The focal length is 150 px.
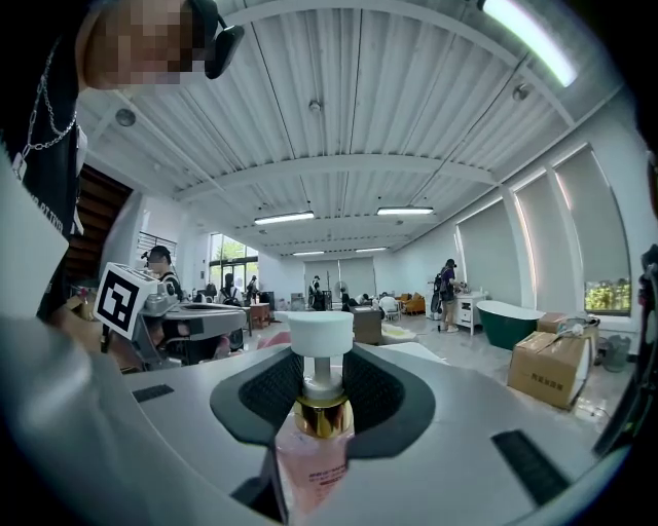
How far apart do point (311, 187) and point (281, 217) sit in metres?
0.774

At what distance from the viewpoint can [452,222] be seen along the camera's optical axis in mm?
3266

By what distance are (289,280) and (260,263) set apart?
1357 mm

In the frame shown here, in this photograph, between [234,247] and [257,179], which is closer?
[257,179]

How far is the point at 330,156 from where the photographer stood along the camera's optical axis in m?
1.752

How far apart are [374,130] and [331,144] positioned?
1.738ft

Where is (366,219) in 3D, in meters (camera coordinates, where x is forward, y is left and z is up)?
(3.616, -0.972, 1.156)

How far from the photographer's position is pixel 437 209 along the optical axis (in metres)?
3.208

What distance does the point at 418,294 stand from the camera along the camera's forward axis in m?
4.876

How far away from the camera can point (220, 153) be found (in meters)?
1.440

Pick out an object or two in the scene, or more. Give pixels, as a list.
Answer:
- pink pump bottle (311, 453)

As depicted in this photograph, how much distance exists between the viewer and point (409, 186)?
2.408 m

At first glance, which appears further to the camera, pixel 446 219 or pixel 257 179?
pixel 446 219

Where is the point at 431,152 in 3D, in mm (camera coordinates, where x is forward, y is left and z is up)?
(1595, -1435, 1569)

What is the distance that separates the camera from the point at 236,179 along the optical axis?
1.791m

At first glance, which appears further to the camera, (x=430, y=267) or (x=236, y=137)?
(x=430, y=267)

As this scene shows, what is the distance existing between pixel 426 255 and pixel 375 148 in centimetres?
399.6

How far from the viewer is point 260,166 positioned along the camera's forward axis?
5.845ft
